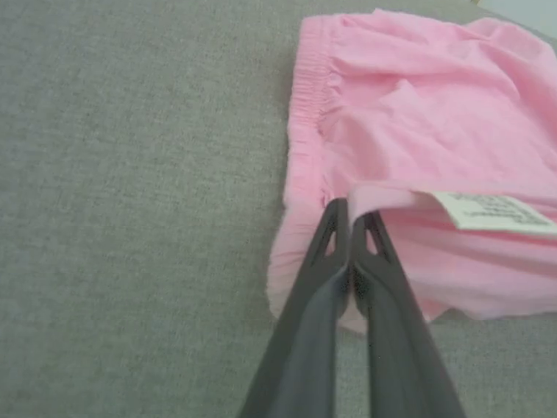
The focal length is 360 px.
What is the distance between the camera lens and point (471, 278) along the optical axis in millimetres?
146

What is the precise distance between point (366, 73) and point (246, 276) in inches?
5.39

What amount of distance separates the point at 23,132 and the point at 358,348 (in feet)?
0.578

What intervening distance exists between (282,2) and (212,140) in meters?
0.134

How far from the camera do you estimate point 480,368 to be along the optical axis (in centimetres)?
17.2

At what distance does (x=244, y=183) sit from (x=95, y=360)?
9.2cm

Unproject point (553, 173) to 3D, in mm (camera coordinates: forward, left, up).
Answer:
(229, -198, 25)

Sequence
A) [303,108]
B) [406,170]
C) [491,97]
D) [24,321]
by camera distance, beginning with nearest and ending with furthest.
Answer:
[24,321] < [406,170] < [303,108] < [491,97]

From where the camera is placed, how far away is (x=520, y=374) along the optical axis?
0.572 feet

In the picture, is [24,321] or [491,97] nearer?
[24,321]

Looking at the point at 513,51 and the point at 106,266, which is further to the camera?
the point at 513,51

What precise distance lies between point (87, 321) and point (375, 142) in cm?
14.8

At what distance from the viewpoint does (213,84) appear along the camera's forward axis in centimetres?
20.2

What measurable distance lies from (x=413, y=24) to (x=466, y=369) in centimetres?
22.2

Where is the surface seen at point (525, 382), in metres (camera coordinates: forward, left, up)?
(0.173, -0.128, -0.092)

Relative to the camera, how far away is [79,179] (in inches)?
6.63

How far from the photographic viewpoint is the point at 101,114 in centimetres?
18.2

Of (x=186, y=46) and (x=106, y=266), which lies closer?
(x=106, y=266)

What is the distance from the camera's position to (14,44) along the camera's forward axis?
0.189m

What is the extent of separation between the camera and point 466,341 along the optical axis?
17.5 centimetres

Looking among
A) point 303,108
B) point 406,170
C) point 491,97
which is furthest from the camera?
point 491,97

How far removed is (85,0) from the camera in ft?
0.693

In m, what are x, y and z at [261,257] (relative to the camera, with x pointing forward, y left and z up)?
(0.170, 0.007, -0.022)
